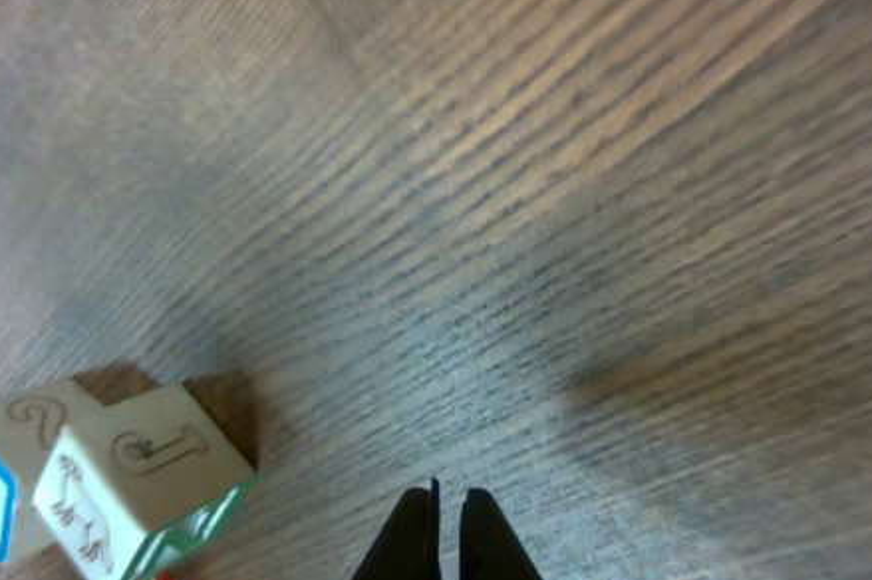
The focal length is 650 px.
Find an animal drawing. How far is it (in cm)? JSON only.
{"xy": [78, 511], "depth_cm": 13.3}
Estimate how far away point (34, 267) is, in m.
0.179
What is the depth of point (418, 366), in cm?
12.2
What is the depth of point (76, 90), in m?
0.157
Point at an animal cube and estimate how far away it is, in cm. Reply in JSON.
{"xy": [2, 434], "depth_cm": 15.3}
